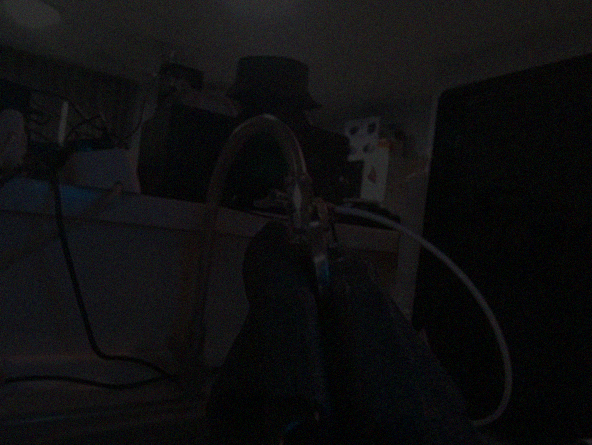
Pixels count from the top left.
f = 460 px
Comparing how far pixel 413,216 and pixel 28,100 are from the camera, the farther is pixel 413,216.
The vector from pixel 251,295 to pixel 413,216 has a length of 61.0 centimetres.
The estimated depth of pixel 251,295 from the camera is 7.7 centimetres.
